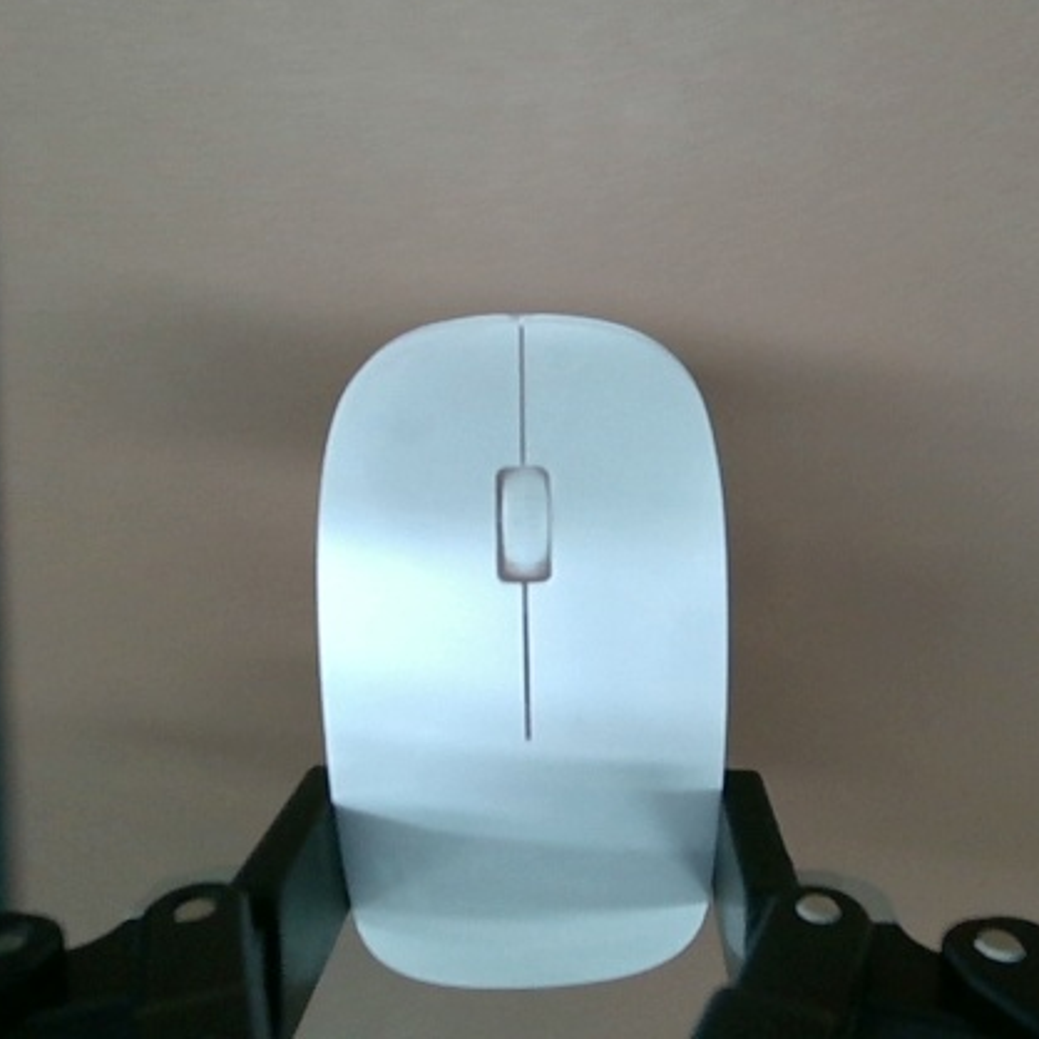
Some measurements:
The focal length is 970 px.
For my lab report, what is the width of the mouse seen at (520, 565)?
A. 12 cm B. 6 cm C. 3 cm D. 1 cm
B
